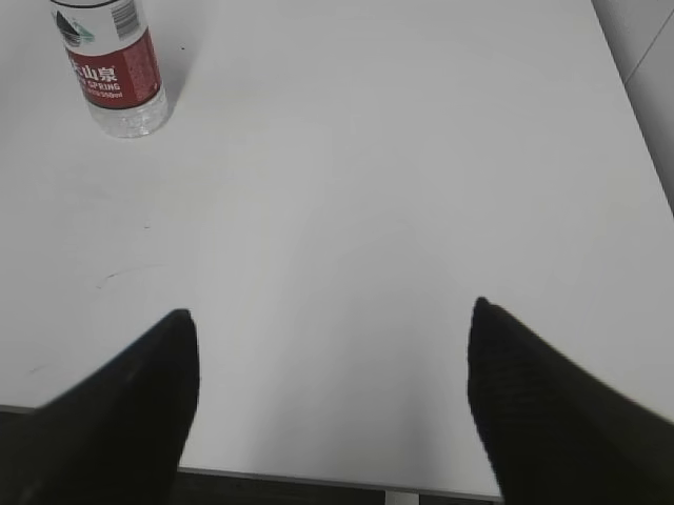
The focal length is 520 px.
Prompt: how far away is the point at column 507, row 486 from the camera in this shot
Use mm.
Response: Roughly 101 mm.

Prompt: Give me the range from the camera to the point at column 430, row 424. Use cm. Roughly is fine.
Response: Roughly 32 cm.

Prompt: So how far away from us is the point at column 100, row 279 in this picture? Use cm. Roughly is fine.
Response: Roughly 36 cm.

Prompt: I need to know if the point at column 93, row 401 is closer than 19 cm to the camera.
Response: Yes.

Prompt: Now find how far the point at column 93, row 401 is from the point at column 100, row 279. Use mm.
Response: Roughly 307 mm.

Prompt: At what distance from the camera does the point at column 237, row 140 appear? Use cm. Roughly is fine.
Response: Roughly 45 cm.

